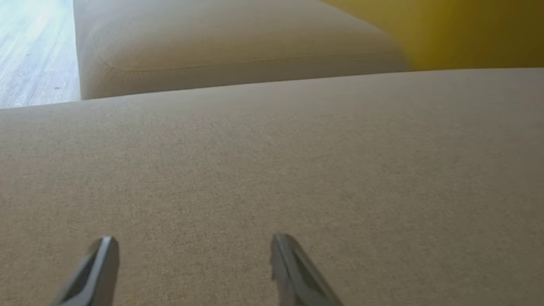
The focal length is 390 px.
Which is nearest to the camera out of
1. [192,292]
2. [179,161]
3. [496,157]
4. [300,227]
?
[192,292]

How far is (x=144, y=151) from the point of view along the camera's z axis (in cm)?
28.3

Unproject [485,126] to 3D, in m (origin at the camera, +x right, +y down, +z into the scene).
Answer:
(0.174, -0.020, 0.365)

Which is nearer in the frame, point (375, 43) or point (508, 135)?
point (508, 135)

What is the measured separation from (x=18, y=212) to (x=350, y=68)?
62.0 cm

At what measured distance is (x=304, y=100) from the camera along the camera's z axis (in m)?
0.39

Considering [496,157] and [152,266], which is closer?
[152,266]

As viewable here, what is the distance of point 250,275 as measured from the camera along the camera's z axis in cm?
19.2

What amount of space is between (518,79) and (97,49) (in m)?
0.59

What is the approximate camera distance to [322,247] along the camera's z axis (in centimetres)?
21.6

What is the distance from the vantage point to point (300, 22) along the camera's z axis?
767mm

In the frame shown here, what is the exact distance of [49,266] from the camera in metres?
0.18

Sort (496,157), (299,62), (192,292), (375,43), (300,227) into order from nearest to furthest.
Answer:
(192,292) → (300,227) → (496,157) → (299,62) → (375,43)

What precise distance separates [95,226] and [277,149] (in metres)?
0.15

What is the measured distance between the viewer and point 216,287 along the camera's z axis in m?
0.18

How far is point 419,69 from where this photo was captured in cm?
81.5

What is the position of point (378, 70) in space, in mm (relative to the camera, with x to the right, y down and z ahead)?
(183, -142, 764)

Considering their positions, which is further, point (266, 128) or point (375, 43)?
point (375, 43)

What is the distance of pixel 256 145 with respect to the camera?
11.94 inches

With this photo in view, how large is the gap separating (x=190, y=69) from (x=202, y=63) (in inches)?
0.86

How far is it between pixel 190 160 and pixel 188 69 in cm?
36.4

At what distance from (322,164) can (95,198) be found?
157 mm

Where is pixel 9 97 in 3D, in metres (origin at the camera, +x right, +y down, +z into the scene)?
(-0.901, -0.206, 1.229)
